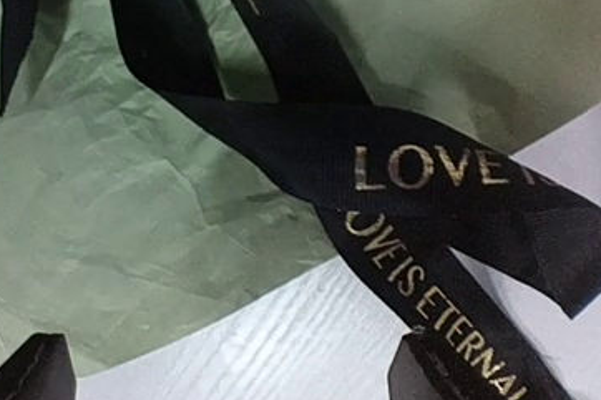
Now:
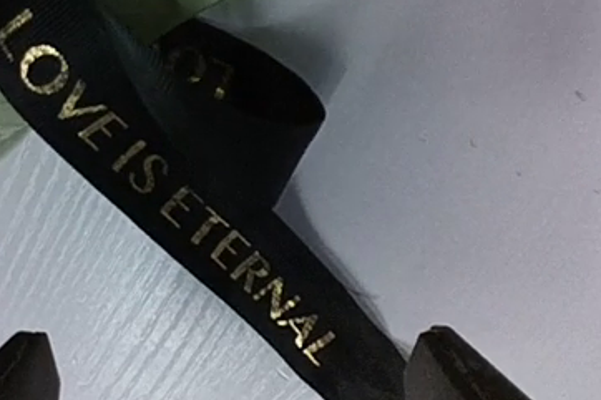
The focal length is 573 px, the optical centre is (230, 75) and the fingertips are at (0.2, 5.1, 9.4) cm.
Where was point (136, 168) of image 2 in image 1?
[403, 277]
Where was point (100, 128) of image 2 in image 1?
[388, 253]
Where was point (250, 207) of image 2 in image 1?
[479, 302]
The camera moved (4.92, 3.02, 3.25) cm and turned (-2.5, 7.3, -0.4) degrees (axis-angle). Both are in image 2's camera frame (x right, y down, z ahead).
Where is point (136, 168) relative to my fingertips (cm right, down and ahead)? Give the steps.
In image 1: (403, 277)
Lens distortion: too large to triangulate
Depth ≈ 11.2 cm
Right of the camera = (x − centre x) × depth / focal length = (136 − 230) × 11.2 / 573 = -1.8 cm
Down from the camera = (y − centre y) × depth / focal length = (168 − 75) × 11.2 / 573 = 1.8 cm
Offset = (right, down, depth) − fingertips = (-1.8, 1.8, 11.2) − (0.2, 5.1, 9.4) = (-2.0, -3.3, 1.8) cm
Between the fingers? no
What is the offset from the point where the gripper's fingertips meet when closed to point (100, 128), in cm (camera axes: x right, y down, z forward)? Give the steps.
In image 1: (388, 253)
Lens distortion: too large to triangulate
Depth ≈ 10.6 cm
Right of the camera = (x − centre x) × depth / focal length = (100 − 230) × 10.6 / 573 = -2.4 cm
Down from the camera = (y − centre y) × depth / focal length = (128 − 75) × 10.6 / 573 = 1.0 cm
Offset = (right, down, depth) − fingertips = (-2.4, 1.0, 10.6) − (0.2, 5.1, 9.4) = (-2.6, -4.1, 1.2) cm
Between the fingers? no
